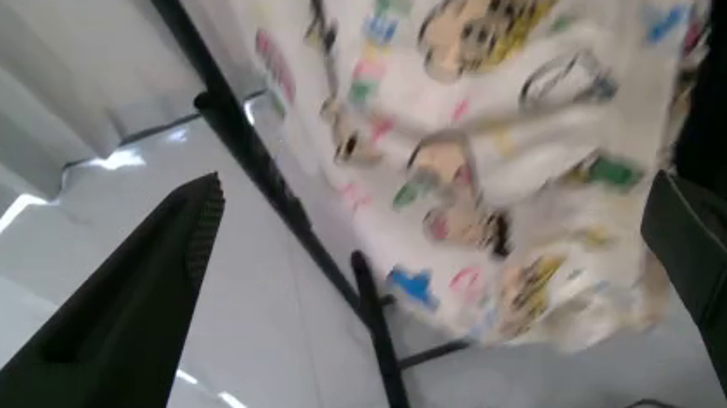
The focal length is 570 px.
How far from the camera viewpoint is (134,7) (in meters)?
1.308

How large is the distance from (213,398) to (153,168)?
27.02 inches

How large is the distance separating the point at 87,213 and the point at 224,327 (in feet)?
1.856

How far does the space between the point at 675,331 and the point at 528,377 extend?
0.954 ft

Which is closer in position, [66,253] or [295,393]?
[295,393]

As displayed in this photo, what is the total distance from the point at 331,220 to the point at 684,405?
0.810 metres

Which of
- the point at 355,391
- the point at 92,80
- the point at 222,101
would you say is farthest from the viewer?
the point at 92,80

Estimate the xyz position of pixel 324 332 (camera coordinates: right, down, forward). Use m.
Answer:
(-0.081, 0.278, 1.217)

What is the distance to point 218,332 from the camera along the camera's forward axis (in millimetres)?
1277

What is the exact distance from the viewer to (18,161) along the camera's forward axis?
1.494 metres

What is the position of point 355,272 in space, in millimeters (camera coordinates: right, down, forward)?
(-14, 149, 1232)

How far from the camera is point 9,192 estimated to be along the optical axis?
1.574 meters

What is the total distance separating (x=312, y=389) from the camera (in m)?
1.161

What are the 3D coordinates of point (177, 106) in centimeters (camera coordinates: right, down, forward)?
(-52.0, -27.6, 160.4)

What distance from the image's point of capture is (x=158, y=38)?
4.570ft

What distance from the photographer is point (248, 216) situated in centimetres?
142.5

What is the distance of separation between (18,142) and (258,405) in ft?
3.089

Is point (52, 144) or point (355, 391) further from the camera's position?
point (52, 144)

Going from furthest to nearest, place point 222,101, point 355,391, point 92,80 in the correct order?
point 92,80 > point 355,391 > point 222,101

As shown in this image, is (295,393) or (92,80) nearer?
(295,393)

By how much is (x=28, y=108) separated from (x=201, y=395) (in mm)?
843

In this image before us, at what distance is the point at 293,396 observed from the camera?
1163 mm

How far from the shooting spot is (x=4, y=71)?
1.322m
